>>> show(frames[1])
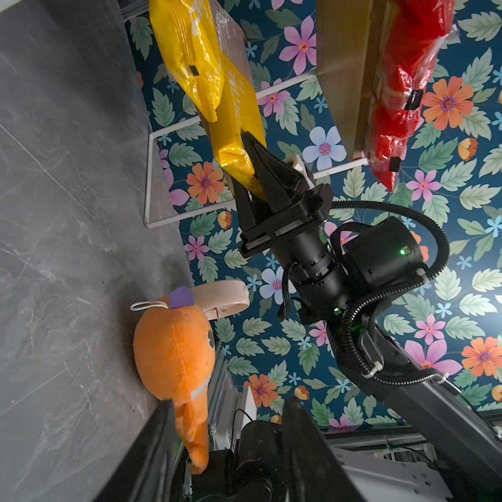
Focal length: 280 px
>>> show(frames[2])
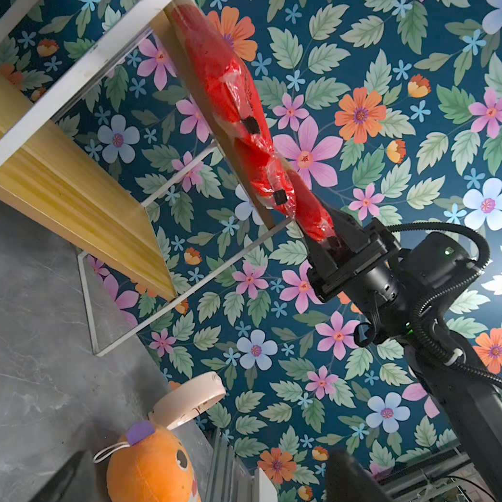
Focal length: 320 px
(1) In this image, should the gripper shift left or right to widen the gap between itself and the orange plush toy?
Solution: Right.
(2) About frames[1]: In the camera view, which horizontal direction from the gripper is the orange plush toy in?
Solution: Left.
